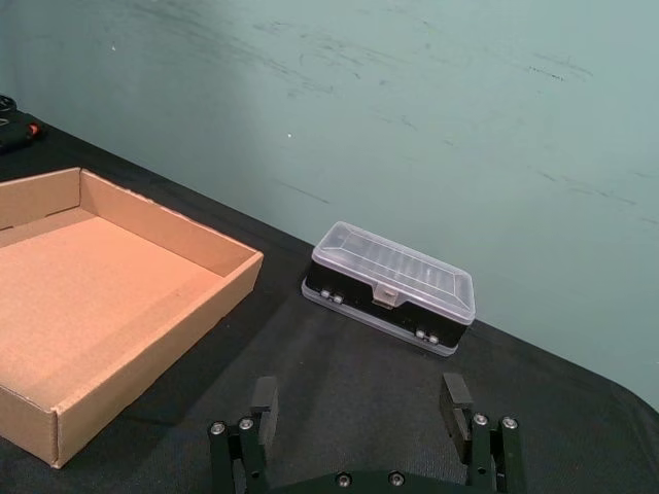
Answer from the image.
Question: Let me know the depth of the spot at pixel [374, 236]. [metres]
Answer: 0.434 m.

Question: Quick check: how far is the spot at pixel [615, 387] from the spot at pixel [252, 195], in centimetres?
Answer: 63.7 cm.

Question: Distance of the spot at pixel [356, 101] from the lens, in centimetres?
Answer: 66.7 cm.

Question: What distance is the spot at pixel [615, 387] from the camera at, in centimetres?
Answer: 42.3 cm.

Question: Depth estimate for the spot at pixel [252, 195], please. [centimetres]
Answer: 79.7 cm.

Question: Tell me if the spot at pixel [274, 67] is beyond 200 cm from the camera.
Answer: Nope.

